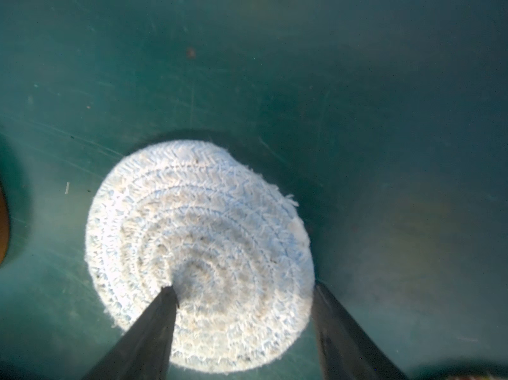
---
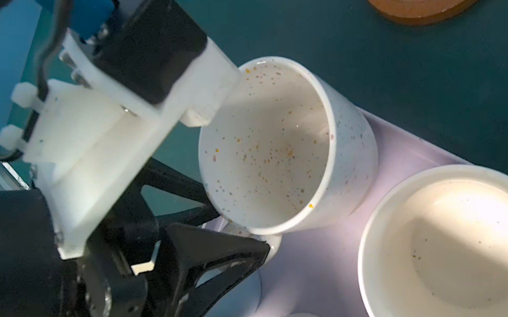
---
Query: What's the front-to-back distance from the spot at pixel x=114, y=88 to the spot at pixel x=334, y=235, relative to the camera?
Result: The spot at pixel x=334, y=235 sits 12.9 centimeters further back.
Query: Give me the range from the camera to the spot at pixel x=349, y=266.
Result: About 25.0 centimeters from the camera.
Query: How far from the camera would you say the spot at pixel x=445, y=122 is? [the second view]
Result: Estimated at 22.6 centimeters.
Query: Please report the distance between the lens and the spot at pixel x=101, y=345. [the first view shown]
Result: 12.4 centimeters from the camera.
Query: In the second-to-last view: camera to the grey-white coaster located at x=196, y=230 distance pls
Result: The camera is 8.7 centimeters from the grey-white coaster located at x=196, y=230.
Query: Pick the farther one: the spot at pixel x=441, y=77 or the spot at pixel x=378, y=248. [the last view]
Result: The spot at pixel x=441, y=77 sits farther back.
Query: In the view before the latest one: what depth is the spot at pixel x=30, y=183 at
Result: Maybe 9.4 centimeters.
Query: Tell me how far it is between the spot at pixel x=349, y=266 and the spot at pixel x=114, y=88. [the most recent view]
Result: approx 19.3 centimeters
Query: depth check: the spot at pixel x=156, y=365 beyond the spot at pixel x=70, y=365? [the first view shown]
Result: nope
